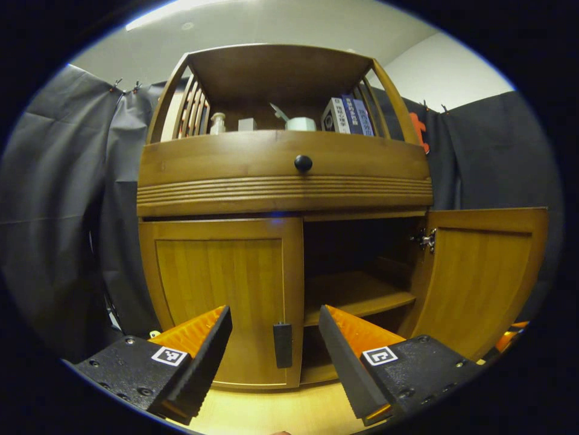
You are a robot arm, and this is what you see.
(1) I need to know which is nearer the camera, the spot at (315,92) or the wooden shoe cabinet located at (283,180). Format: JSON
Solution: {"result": "wooden shoe cabinet located at (283,180)"}
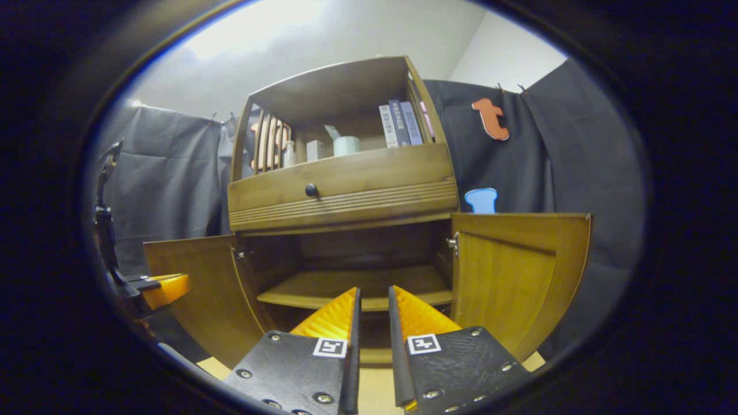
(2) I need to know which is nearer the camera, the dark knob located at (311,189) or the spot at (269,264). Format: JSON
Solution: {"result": "dark knob located at (311,189)"}
